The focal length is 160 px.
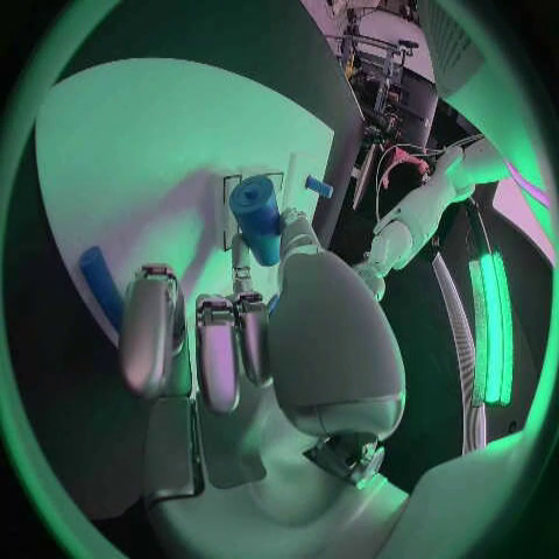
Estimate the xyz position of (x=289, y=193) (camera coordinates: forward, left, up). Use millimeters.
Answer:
(206, -20, 95)

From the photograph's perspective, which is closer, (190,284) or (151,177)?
(151,177)

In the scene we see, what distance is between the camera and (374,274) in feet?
1.038

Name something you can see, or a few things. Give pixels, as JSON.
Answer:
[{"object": "blue cylinder", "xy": [260, 217]}]

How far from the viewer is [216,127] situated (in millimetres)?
88

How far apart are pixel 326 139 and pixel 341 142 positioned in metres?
0.125

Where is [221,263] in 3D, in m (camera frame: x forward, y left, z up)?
(0.160, 0.056, 0.013)

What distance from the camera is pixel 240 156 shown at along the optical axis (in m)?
0.119

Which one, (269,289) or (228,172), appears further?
(269,289)

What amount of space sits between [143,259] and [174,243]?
2.5 cm

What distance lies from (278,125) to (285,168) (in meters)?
0.048

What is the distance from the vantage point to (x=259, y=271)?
23.9 cm

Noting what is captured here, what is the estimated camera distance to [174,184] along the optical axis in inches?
3.30

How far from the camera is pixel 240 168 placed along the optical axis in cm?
12.5

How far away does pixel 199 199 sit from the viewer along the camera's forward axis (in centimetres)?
10.6

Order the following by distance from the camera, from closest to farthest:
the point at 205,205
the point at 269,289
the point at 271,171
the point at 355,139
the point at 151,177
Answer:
the point at 151,177
the point at 205,205
the point at 271,171
the point at 269,289
the point at 355,139

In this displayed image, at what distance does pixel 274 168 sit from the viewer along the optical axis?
0.162 metres

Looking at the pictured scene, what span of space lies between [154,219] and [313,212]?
12.82 inches
